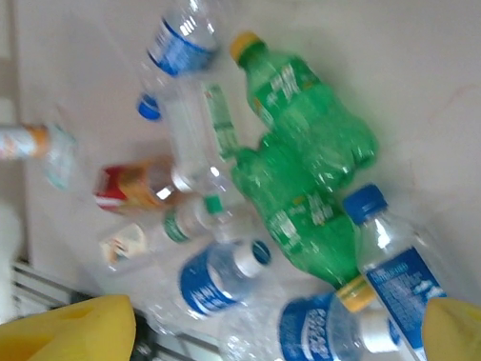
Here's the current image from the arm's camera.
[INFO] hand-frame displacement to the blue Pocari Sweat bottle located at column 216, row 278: Left: 5.5 cm, down: 16.2 cm, forward: 19.7 cm
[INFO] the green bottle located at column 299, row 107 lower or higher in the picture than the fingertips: Higher
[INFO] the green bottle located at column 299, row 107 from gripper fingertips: 21.0 cm
